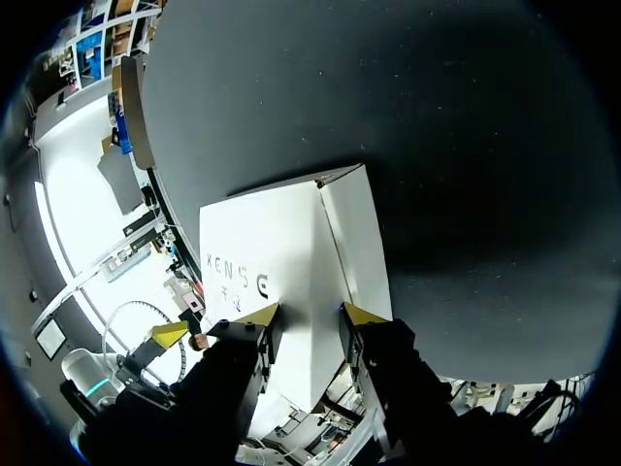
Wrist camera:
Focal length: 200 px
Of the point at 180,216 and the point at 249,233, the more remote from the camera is the point at 180,216.
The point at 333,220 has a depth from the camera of ten centimetres.
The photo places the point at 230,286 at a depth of sixteen centimetres.
